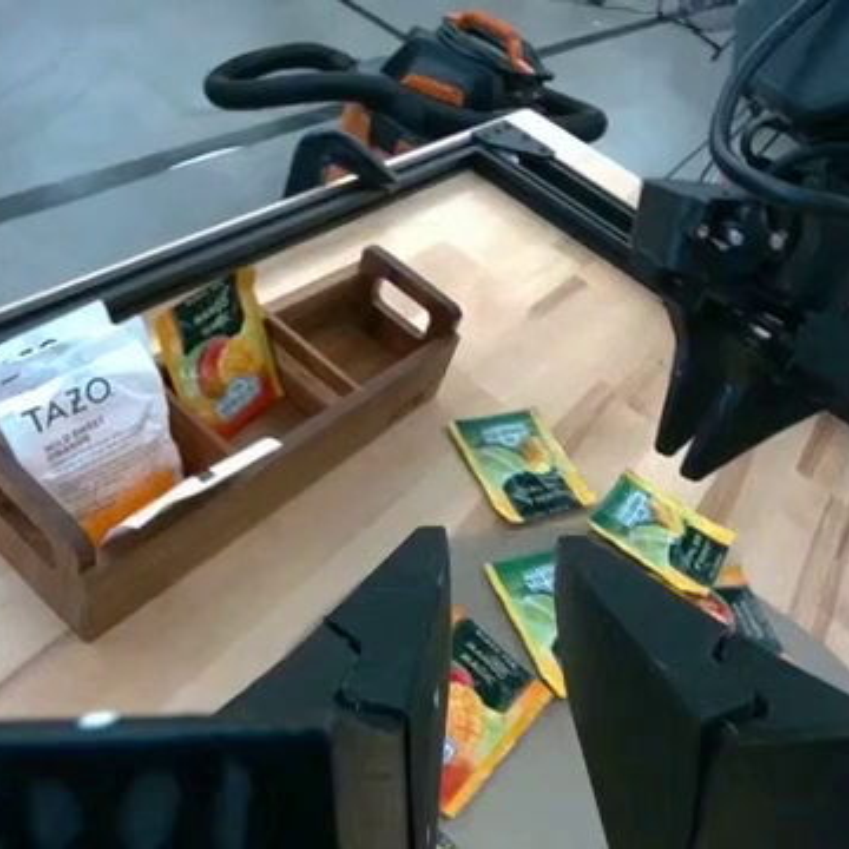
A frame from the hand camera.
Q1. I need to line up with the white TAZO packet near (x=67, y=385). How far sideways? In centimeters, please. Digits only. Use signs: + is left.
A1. 15.1

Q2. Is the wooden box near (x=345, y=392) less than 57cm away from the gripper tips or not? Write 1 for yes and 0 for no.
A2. 1

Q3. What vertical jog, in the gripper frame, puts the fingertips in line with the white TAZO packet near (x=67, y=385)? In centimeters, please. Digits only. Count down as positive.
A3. 2.6

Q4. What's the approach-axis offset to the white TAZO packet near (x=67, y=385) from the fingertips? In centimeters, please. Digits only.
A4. 17.6

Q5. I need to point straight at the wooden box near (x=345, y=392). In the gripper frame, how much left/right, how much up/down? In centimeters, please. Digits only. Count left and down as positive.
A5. (6.0, 5.8)

